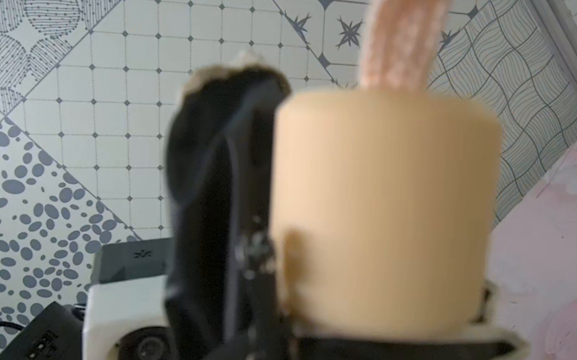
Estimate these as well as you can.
Query: What is the depth value of point x=95, y=93 in cm? Number only.
Result: 58.4
Query: What is the depth value of point x=87, y=171 in cm? Number only.
Result: 59.3
Query: What is the depth value of point x=236, y=75 in cm? Number only.
Result: 6.7
Query: What is the depth value of point x=129, y=31 in cm? Number only.
Result: 58.2
Query: What is the depth value of point x=137, y=155 in cm? Number only.
Result: 60.2
Query: What is the depth value of point x=10, y=206 in cm? Number only.
Result: 58.2
Query: From this vantage point, how far off is point x=487, y=193 in cm? Number only.
Result: 5.1
Query: Measure point x=137, y=155 to point x=87, y=171, straight line. (Unit: cm) Number only.
Result: 6.7
